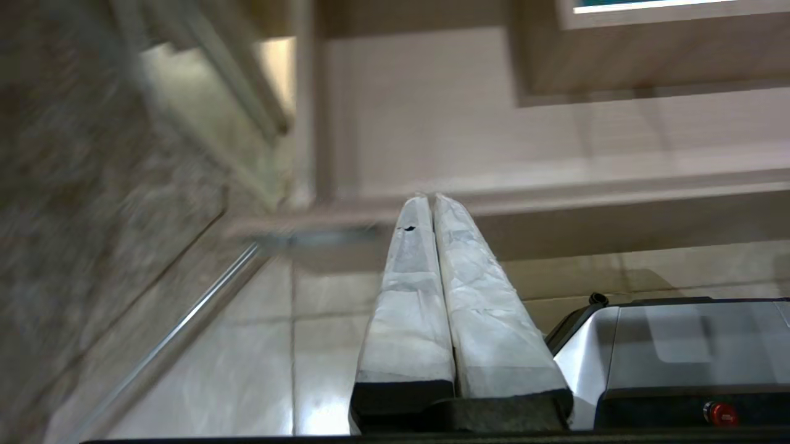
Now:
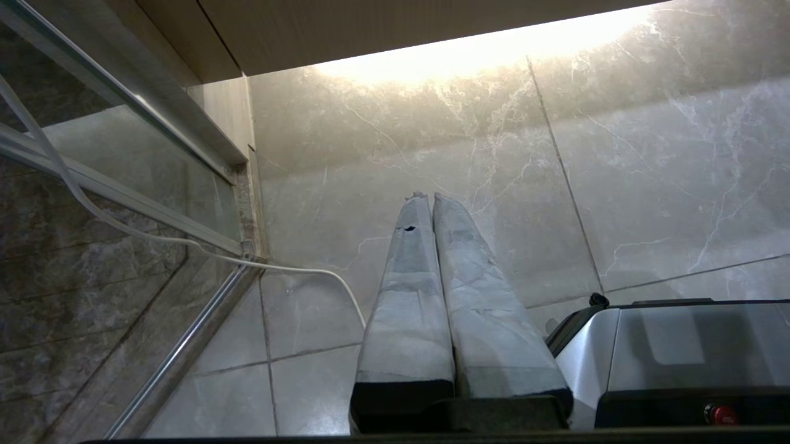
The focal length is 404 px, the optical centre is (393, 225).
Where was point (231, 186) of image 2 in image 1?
[274, 147]
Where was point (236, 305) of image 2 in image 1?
[266, 261]
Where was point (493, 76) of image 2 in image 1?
hidden
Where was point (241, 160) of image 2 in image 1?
[289, 120]
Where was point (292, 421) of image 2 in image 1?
[309, 378]
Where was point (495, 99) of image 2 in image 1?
hidden
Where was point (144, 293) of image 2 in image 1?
[181, 239]
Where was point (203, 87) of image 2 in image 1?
[266, 44]
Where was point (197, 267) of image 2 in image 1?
[234, 220]
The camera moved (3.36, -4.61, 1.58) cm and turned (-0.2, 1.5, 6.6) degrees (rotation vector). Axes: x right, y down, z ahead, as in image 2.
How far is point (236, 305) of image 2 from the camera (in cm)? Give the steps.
In image 1: (266, 261)
Lens distortion: small
Without the rotation = (266, 261) rotated by (0.2, -1.5, -6.6) degrees = (259, 275)
Shift in y = 275 - 305 = -30 px
Pixels from centre = 275 - 225 = 50 px
Depth = (focal length * move down - pixels from centre * move ahead) / shift = (404 * (-4.61) - 50 * 1.58) / (-30) = (-1862.44 - 79) / (-30) = -1941.44 / (-30) = 64.7 cm
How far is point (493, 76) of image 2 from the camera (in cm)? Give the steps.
In image 1: hidden, so can't triangulate
Depth ~ 74.8 cm
